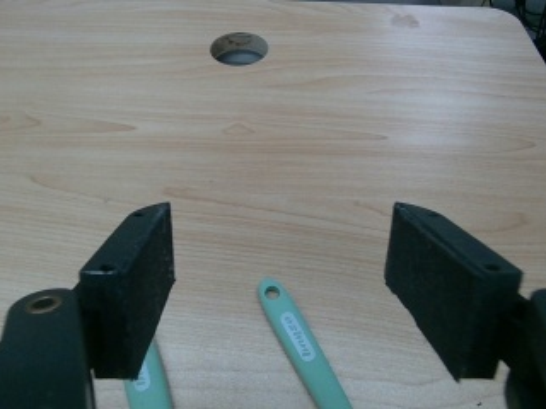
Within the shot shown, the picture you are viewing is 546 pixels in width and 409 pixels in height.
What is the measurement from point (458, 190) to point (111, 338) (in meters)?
0.223

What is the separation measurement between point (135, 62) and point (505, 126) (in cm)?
28.6

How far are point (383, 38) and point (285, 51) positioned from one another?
88 mm

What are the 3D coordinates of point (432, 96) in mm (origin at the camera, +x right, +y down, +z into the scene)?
(119, -81, 285)

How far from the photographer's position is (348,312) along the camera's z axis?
18.8 centimetres

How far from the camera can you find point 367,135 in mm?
260

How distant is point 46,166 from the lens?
0.235 metres

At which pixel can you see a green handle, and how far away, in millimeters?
(302, 346), 170 millimeters

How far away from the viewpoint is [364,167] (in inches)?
9.55

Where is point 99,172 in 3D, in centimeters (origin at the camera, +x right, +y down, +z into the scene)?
(-11.3, -2.1, 23.4)

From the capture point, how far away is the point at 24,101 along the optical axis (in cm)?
27.1

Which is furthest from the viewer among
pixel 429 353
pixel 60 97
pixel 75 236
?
pixel 60 97

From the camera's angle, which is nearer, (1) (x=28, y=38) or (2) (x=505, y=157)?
(2) (x=505, y=157)

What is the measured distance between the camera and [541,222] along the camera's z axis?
0.223 m

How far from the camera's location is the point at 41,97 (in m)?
0.273

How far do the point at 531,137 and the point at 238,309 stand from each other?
231 mm

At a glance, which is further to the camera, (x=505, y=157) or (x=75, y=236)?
(x=505, y=157)

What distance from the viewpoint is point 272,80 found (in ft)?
0.955
